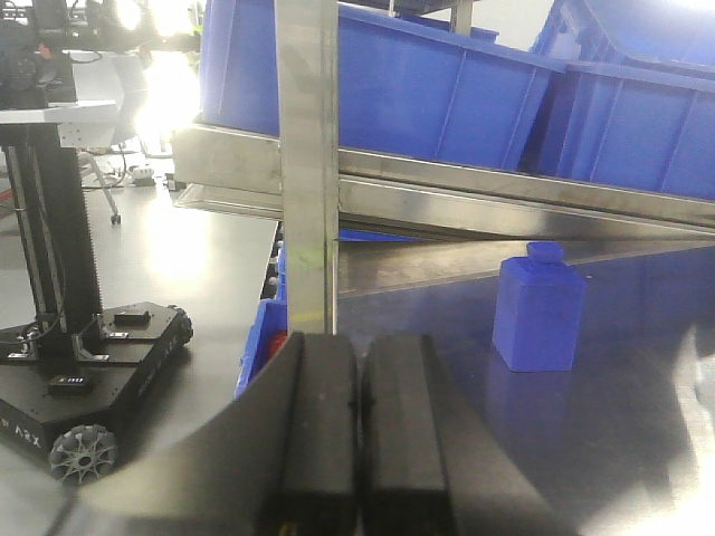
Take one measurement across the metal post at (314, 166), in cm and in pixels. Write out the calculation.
True size ≈ 6.1 cm
Edge pixels: (281, 166), (336, 166)
Apparent size = 336 − 281 = 55 px
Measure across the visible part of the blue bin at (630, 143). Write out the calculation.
True size ≈ 14.9 cm
Edge pixels: (624, 187), (642, 70)
Apparent size = √((642 − 624)² + (187 − 70)²) = 118 px
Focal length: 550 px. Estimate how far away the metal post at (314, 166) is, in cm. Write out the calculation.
Distance from the camera = focal length × true size / apparent size = 550 × 6.1 / 55 = 61.0 cm
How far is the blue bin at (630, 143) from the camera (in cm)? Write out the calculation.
Distance from the camera = focal length × true size / apparent size = 550 × 14.9 / 118 = 69.4 cm
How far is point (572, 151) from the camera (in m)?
0.725
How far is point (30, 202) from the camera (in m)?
1.323
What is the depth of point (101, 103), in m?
1.220
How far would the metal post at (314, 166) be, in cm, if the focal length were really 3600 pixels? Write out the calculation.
Distance from the camera = focal length × true size / apparent size = 3600 × 6.1 / 55 = 399.3 cm
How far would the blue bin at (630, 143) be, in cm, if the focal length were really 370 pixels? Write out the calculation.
Distance from the camera = focal length × true size / apparent size = 370 × 14.9 / 118 = 46.7 cm
